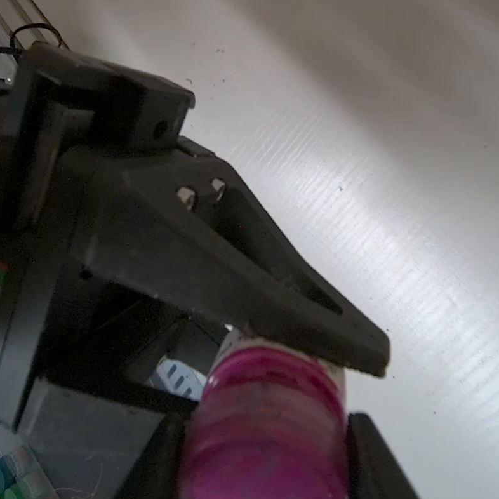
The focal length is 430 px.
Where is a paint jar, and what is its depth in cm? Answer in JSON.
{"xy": [261, 459], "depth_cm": 8.0}
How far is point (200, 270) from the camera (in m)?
0.10
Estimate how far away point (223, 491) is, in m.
0.08
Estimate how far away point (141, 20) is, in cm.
33.1
